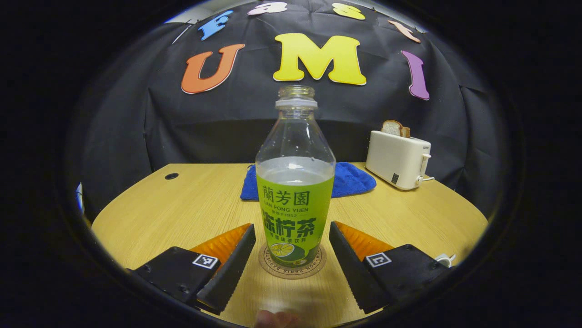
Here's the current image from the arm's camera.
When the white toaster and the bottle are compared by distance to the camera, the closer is the bottle.
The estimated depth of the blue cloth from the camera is 0.319 meters.
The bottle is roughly 0.052 meters across.
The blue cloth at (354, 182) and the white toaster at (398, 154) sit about 0.147 meters from each other.
